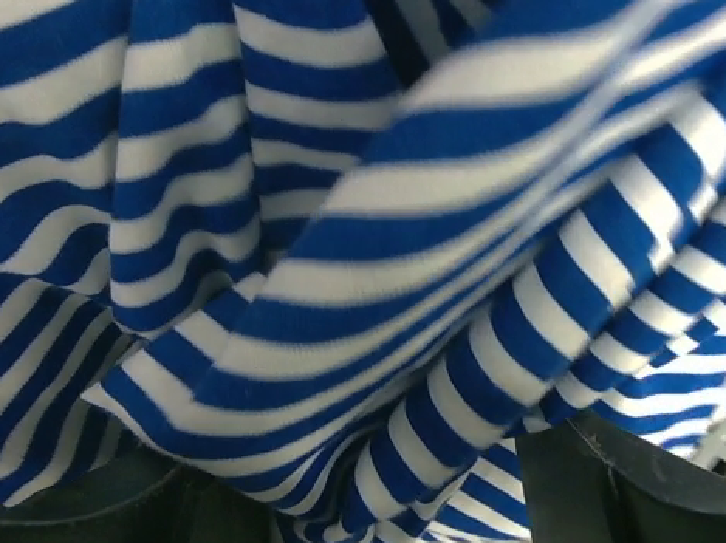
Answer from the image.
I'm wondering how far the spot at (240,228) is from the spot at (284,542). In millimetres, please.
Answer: 61 mm
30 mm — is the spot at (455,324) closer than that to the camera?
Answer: no
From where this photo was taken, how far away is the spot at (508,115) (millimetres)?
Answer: 63 mm
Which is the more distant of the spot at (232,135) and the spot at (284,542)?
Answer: the spot at (284,542)
